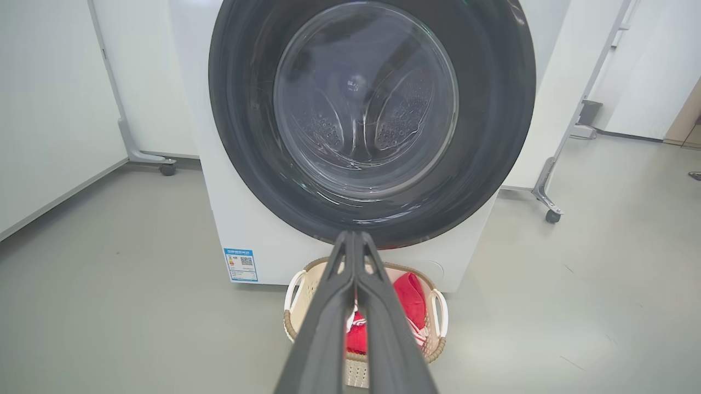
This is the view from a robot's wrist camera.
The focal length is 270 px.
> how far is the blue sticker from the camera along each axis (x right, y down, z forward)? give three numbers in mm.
[-255, 106, 591]
